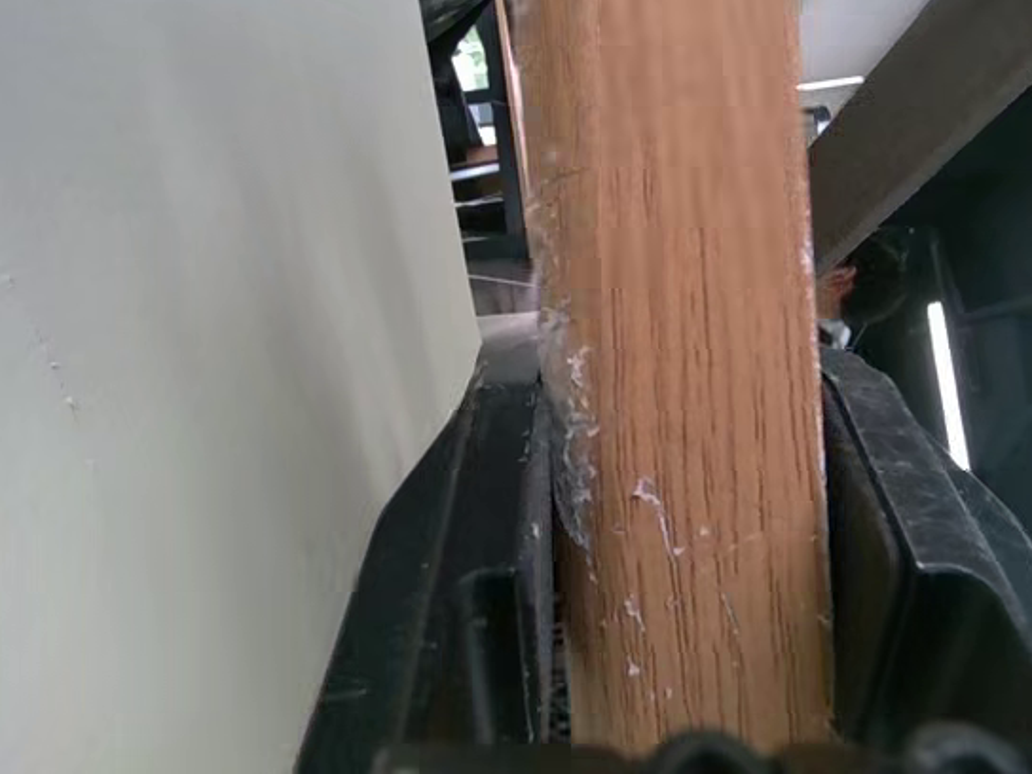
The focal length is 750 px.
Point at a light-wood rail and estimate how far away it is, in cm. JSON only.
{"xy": [678, 340], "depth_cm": 6.6}
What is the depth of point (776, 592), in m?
0.067
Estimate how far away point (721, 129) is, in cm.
6.6
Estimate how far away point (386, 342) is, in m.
0.306
